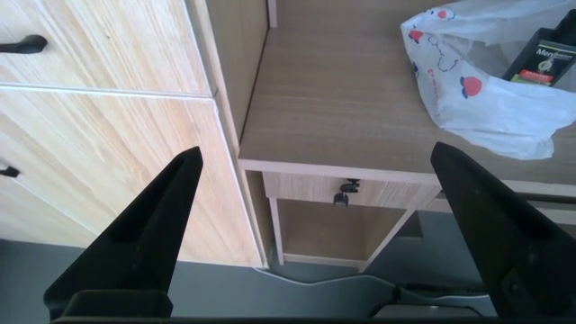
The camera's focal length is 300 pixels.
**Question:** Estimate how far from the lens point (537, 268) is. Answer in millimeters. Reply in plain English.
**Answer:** Maybe 75 mm.

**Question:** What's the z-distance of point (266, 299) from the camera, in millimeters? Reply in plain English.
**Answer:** Maybe 960 mm.

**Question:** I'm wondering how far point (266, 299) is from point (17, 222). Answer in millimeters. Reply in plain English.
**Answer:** roughly 767 mm

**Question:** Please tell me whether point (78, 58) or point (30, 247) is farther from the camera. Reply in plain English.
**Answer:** Point (30, 247) is the more distant one.

